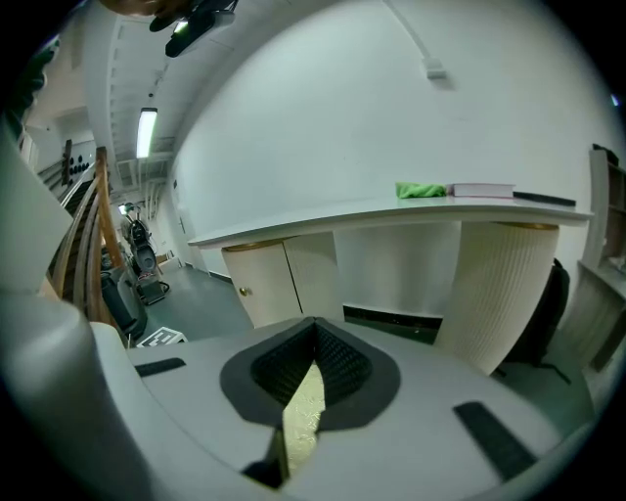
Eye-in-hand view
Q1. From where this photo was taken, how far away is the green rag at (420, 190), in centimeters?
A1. 30.1

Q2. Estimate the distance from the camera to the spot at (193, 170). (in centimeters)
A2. 148.0

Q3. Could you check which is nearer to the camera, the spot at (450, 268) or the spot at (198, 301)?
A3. spot at (450, 268)

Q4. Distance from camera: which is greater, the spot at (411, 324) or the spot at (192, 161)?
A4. spot at (192, 161)

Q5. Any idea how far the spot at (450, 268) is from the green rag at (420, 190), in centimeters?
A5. 53.1

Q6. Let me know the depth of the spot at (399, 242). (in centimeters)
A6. 66.0

